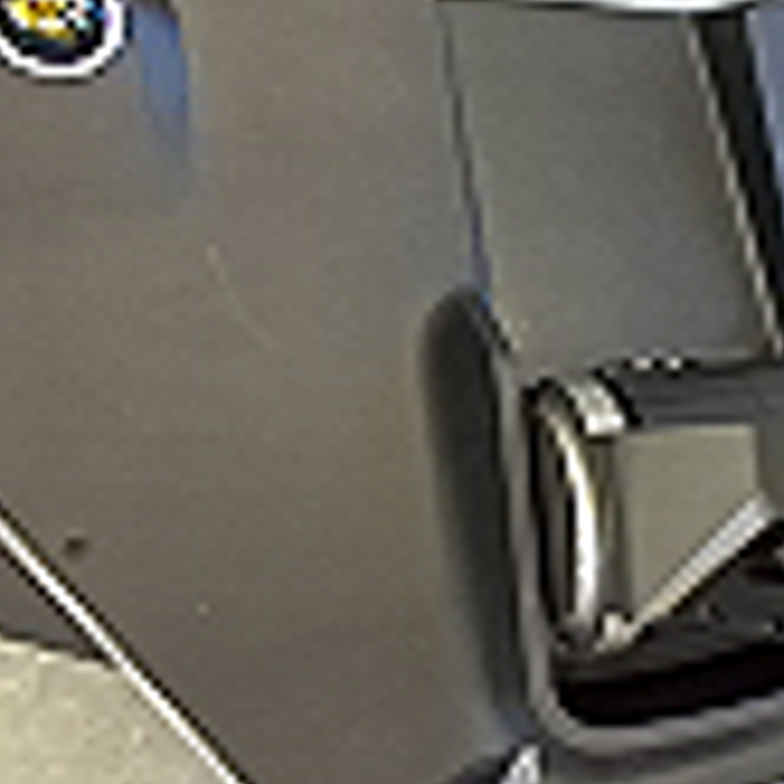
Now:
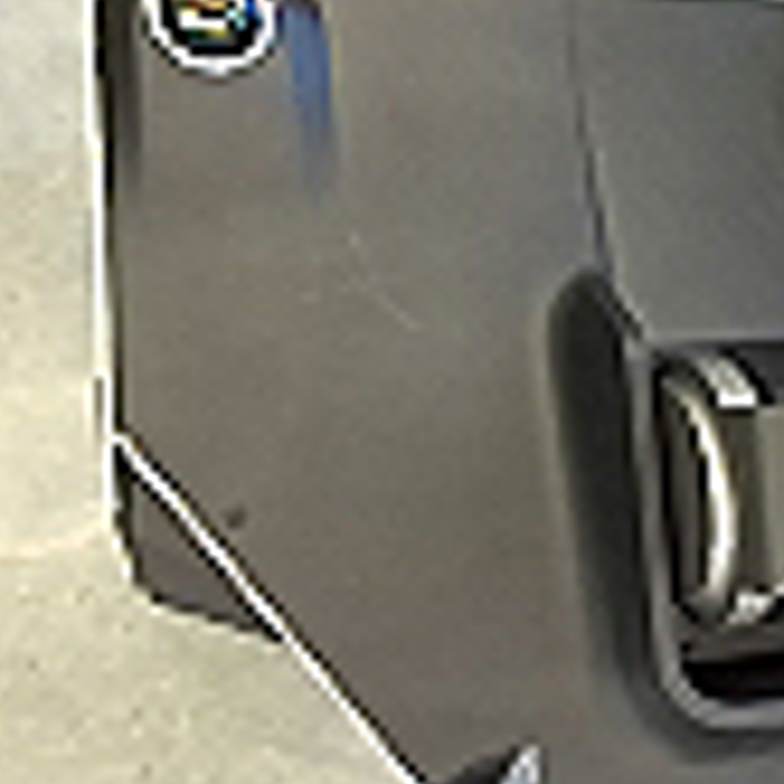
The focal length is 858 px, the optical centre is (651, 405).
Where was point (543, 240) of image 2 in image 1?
[415, 256]
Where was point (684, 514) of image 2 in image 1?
[554, 539]
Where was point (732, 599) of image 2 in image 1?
[599, 627]
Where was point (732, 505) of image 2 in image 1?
[597, 531]
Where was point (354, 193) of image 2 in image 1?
[211, 205]
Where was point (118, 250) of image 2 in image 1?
out of view
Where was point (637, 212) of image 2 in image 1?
[519, 227]
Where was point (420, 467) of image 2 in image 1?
[281, 492]
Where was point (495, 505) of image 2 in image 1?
[362, 530]
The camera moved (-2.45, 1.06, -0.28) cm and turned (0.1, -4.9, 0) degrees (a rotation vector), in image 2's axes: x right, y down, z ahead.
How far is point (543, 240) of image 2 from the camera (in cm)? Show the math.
Match in image 1: (415, 256)
Lens distortion: small
Corrected for the turn = (415, 256) rotated by (-0.1, 4.9, 0) degrees = (492, 260)
Parallax in x = 492 - 543 = -51 px
Pixels from centre = 492 - 651 = -159 px
Depth = (focal length * move right - pixels from centre * move ahead) / parallax = (858 * (-2.45) - (-159) * (-0.28)) / (-51) = (-2102.1 - 44.52) / (-51) = -2146.62 / (-51) = 42.1 cm
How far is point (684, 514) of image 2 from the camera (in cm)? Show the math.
Match in image 1: (554, 539)
Lens distortion: small
Corrected for the turn = (554, 539) rotated by (-0.1, 4.9, 0) degrees = (628, 540)
Parallax in x = 628 - 684 = -56 px
Pixels from centre = 628 - 651 = -23 px
Depth = (focal length * move right - pixels from centre * move ahead) / parallax = (858 * (-2.45) - (-23) * (-0.28)) / (-56) = (-2102.1 - 6.44) / (-56) = -2108.54 / (-56) = 37.7 cm
